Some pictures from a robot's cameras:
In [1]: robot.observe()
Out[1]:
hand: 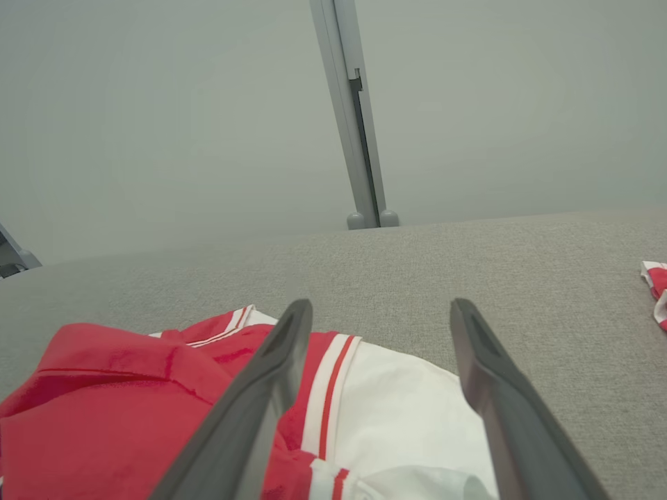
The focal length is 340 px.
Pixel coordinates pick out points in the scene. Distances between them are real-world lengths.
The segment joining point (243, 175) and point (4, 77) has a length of fifty-two centimetres.
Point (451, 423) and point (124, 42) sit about eighty-two centimetres from each other.
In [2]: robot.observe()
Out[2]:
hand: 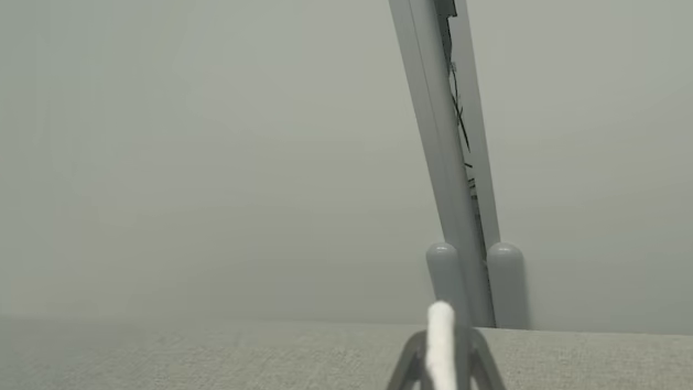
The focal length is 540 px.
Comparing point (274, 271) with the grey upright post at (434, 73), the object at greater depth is point (274, 271).
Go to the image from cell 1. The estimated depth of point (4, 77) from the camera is seventy-eight centimetres.
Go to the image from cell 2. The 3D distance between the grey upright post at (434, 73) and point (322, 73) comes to twelve centimetres.
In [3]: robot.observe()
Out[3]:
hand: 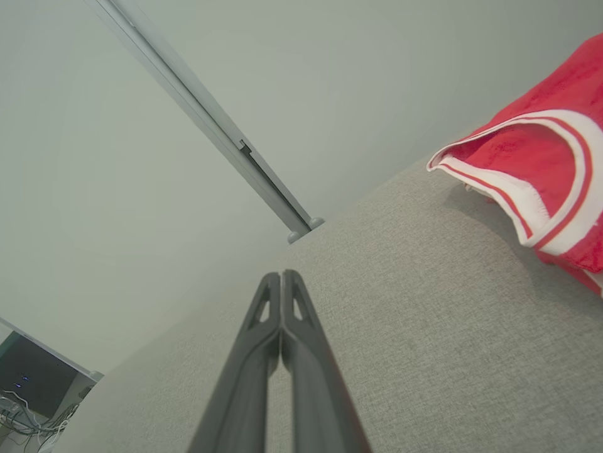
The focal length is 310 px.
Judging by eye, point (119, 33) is sixty-two centimetres from the camera.
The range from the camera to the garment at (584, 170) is nineteen centimetres.
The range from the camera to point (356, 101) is seventy-one centimetres.
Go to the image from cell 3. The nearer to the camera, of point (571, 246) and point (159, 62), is point (571, 246).
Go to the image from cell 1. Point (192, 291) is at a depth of thirty-six centimetres.
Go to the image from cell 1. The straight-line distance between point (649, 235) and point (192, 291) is forty-five centimetres.
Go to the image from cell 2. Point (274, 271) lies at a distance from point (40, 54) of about thirty-six centimetres.
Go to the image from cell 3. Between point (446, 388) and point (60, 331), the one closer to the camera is point (446, 388).
